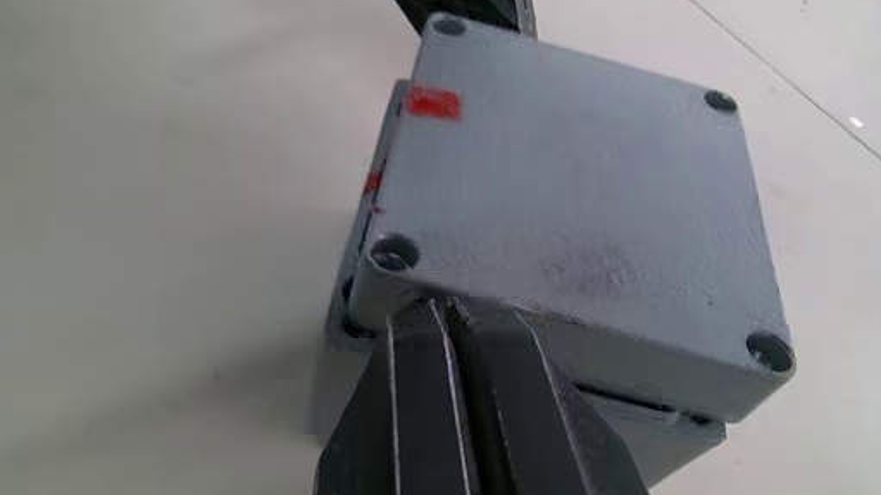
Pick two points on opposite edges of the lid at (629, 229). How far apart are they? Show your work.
True size ≈ 6.8 cm
Opposite edges: (382, 170), (771, 263)
Apparent size = √((771 − 382)² + (263 − 170)²) = 400 px
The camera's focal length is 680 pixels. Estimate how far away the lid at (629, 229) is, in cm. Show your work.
Distance = focal length × true size ÷ apparent size = 680 × 6.8 ÷ 400 = 11.6 cm
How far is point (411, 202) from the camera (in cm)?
10.7
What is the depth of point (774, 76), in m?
0.271
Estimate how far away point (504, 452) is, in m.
0.064
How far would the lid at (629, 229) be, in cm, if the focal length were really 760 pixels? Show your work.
Distance = focal length × true size ÷ apparent size = 760 × 6.8 ÷ 400 = 12.9 cm
